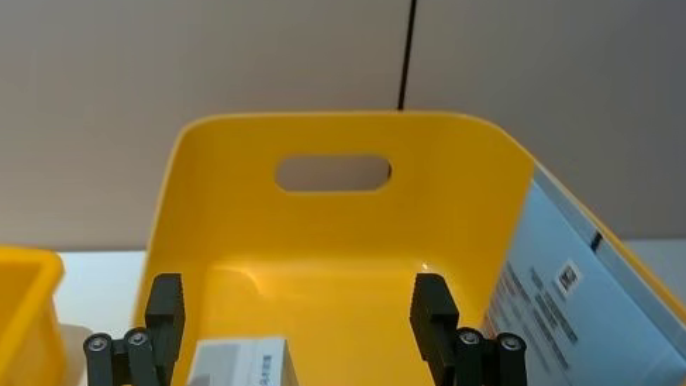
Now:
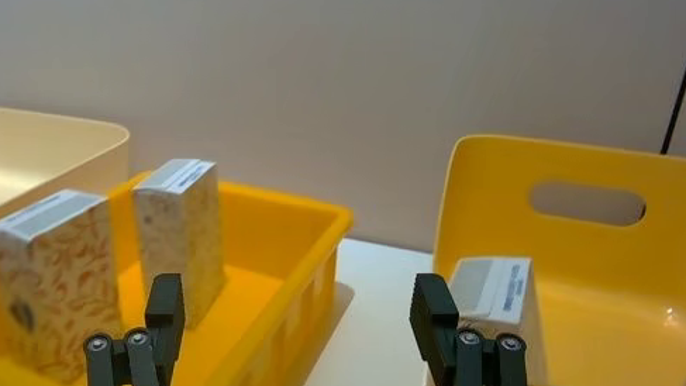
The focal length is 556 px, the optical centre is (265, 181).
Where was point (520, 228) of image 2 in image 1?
[272, 213]
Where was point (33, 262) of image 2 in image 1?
out of view
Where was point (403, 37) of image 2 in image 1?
[92, 6]
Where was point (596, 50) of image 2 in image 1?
[319, 3]
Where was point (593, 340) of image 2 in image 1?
[358, 323]
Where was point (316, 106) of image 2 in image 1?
[2, 105]
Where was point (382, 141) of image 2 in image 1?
[99, 137]
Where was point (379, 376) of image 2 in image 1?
out of view
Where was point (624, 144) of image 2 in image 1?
[362, 104]
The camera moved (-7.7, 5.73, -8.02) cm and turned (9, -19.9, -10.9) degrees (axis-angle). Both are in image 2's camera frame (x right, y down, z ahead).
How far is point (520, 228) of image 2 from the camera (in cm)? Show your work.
In image 1: (272, 213)
Lens distortion: small
With the camera's turn undone = (272, 213) rotated by (-9, 19.9, 10.9) degrees = (460, 328)
Disparity in y = 328 - 228 = 100 px
Pixels from centre = 328 - 181 = 147 px
Depth = (focal length * move down - pixels from centre * move ahead) / disparity = (556 * 5.73 - 147 * (-8.02)) / 100 = (3185.88 - (-1178.94)) / 100 = 4364.82 / 100 = 43.6 cm
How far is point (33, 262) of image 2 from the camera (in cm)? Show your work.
In image 1: out of view, so can't triangulate
Depth: about 28.2 cm
